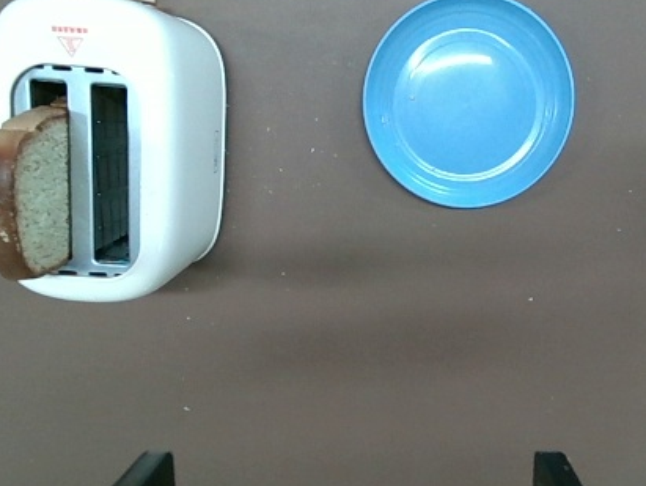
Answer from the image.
Along the camera's viewing axis, the white toaster @ (109, 151) is 482 millimeters out.
In this photo, of the spot at (120, 181) and the spot at (241, 293), the one closer to the camera is the spot at (120, 181).
The spot at (604, 243) has a depth from the camera of 599 millimeters.
The spot at (274, 342) appears at a camera distance of 647 millimeters.
